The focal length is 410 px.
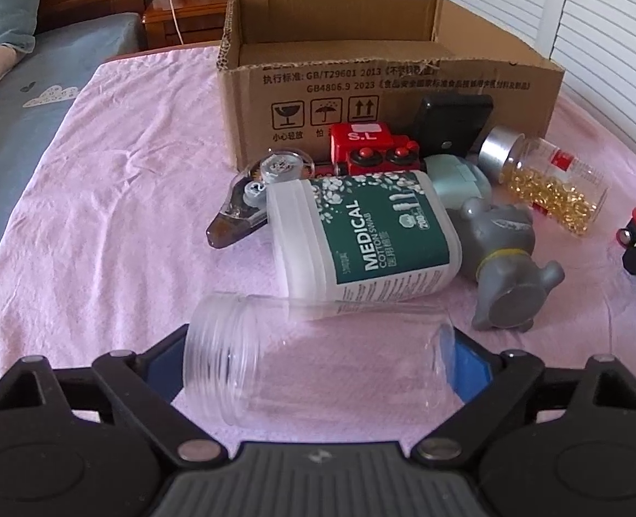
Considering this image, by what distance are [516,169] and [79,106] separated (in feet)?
1.319

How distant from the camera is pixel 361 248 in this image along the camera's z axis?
6.89 inches

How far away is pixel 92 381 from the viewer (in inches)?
3.22

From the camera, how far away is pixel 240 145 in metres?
0.251

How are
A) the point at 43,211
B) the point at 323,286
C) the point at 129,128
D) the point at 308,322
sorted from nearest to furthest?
the point at 308,322
the point at 323,286
the point at 43,211
the point at 129,128

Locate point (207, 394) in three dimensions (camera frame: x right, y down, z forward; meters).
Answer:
(-0.033, 0.041, 0.115)

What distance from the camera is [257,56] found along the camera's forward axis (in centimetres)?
39.1

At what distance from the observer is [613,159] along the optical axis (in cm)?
30.6

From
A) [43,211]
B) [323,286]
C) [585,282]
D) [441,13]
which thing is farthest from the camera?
[441,13]

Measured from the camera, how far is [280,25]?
1.341 ft

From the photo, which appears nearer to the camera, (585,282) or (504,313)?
(504,313)

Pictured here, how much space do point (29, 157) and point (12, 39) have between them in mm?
505

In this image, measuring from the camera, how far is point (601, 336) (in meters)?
0.188

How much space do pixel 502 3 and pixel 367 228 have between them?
0.873 m

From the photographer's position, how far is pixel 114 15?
0.843 meters

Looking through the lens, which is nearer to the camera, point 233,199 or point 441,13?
point 233,199

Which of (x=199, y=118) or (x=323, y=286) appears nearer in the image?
(x=323, y=286)

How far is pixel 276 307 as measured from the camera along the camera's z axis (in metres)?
0.132

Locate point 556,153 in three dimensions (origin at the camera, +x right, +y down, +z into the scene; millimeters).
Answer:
(155, -66, 228)

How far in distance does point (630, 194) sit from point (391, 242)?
0.263 m

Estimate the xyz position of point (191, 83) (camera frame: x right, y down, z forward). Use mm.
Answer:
(-127, -174, 370)

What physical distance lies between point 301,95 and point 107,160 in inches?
6.42

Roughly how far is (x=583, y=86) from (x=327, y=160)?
570 mm
